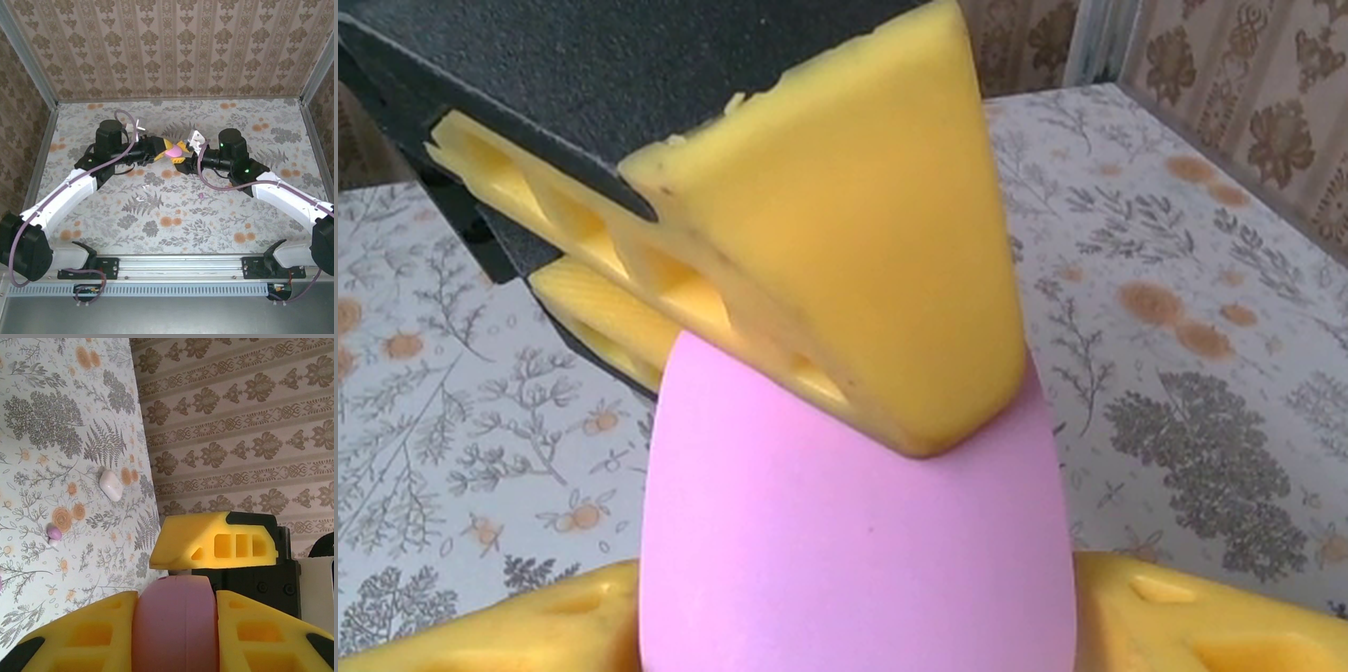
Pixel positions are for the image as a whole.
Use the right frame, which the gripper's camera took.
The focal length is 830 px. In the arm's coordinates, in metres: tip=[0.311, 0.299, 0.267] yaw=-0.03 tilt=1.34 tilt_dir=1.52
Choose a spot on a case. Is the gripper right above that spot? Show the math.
Case: pixel (855, 556)
Where the gripper would land: (870, 594)
Offset right in the image ≈ -0.003 m
Offset up in the image ≈ -0.009 m (measured parallel to the ground, though from here the point appears above the landing spot)
Image right, in the arm's axes = (cos(yaw), sin(yaw)) = (cos(-0.03), sin(-0.03)) = (1.000, -0.030)
Image up, in the arm's axes = (-sin(yaw), cos(yaw)) = (0.030, 1.000)
Move = offset right × image right + offset up × image up = -0.003 × (1.000, -0.030) + (-0.009) × (0.030, 1.000) = (-0.003, -0.009) m
Goal = tip + move = (0.311, 0.299) + (-0.003, -0.009) = (0.308, 0.290) m
Length of the move = √((-0.003)² + (-0.009)²) = 0.009 m
Lined up (within 0.02 m)? 0.009 < 0.02, so yes
